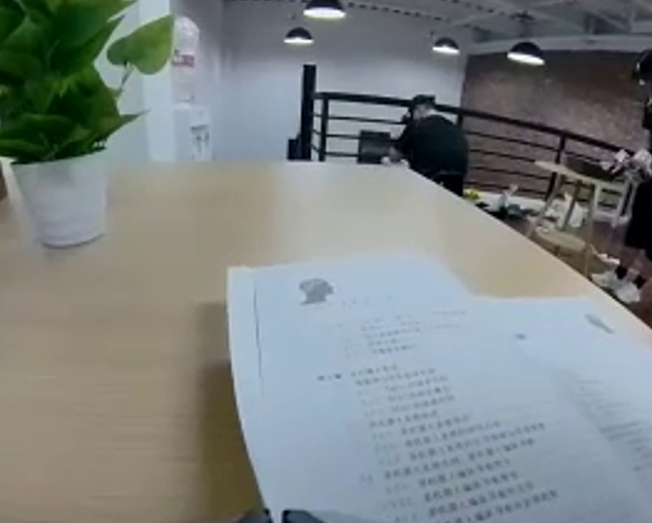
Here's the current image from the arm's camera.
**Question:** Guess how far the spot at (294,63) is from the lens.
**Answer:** about 221.0 inches

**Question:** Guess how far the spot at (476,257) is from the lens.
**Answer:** about 16.7 inches

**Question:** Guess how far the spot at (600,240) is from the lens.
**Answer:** about 141.3 inches

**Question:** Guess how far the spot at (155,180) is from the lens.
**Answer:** about 25.5 inches

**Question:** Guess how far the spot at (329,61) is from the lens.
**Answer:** about 225.4 inches

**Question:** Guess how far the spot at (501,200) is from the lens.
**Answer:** about 153.2 inches

